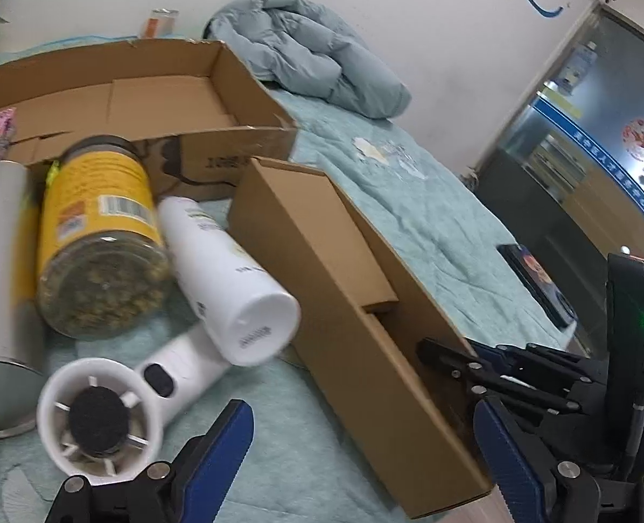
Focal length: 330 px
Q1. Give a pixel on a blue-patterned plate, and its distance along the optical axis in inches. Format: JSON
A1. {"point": null, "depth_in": null}

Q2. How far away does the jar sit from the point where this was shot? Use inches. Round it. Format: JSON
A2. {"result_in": 6}

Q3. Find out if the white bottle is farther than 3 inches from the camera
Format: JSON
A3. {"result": true}

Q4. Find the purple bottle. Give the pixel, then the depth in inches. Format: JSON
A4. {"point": null, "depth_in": null}

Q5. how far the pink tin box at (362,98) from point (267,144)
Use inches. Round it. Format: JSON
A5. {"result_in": null}

